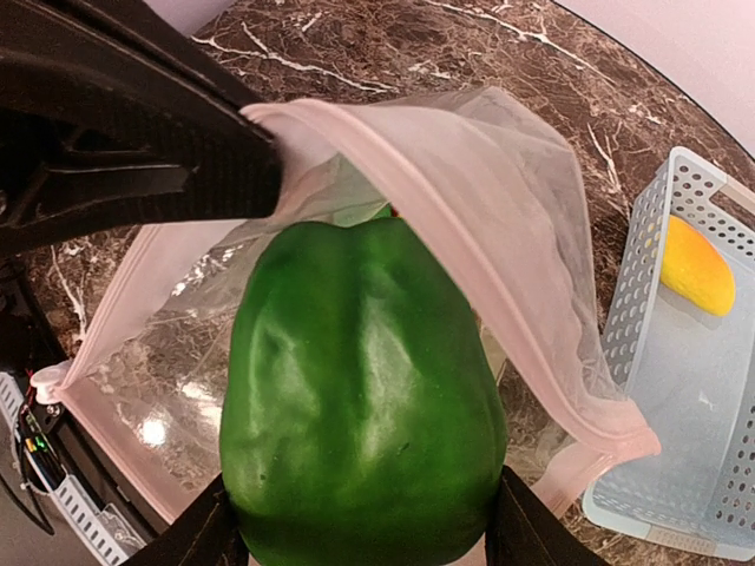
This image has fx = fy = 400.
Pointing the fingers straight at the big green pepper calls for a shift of 0.1 cm left and 3.8 cm up.
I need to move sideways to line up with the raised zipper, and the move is 0.9 cm right.
